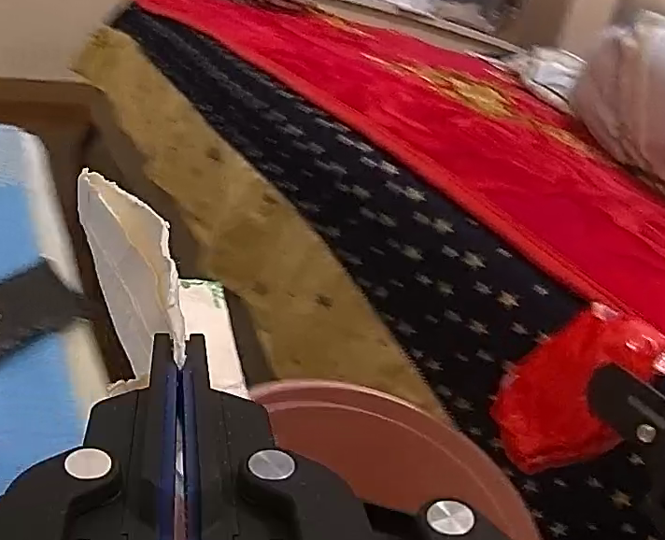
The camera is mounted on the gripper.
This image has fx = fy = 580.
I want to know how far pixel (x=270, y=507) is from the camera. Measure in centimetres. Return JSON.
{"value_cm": 7.8}
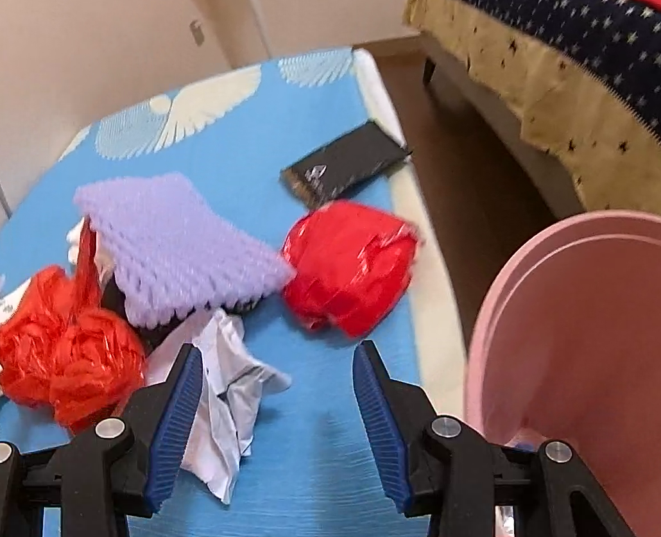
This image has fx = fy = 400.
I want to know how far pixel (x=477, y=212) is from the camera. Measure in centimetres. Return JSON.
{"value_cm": 77.9}
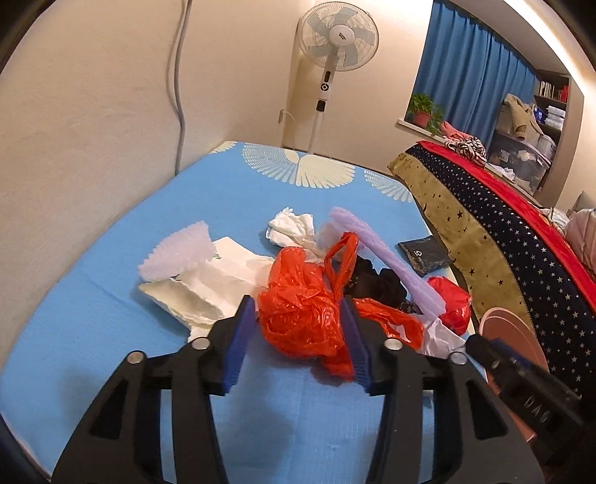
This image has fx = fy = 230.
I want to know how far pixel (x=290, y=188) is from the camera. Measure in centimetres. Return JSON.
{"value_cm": 40.3}
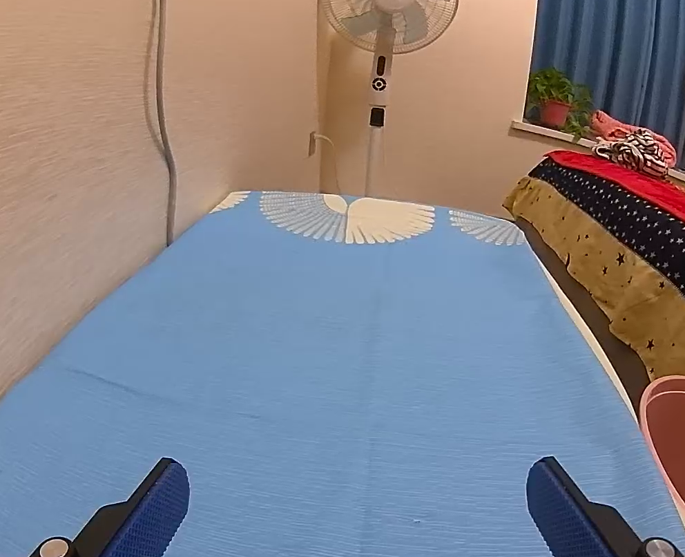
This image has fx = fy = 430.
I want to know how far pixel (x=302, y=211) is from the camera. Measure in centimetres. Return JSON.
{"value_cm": 62.9}
